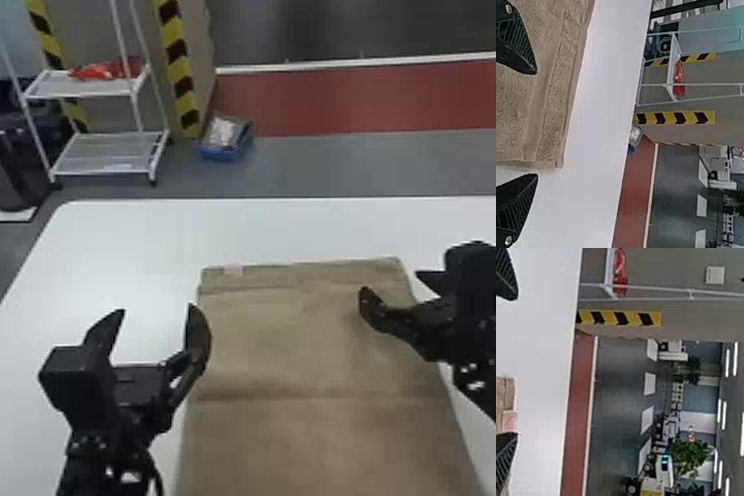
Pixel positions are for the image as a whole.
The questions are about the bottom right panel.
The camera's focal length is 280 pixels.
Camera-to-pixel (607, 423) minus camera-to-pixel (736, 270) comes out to 1.9 m.
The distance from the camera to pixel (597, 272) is 2.2 m.
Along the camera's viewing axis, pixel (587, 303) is 2.2 m out.
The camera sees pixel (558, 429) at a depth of 0.5 m.
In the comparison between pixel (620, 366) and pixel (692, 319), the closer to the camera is pixel (692, 319).
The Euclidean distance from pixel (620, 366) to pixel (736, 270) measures 2.6 m.
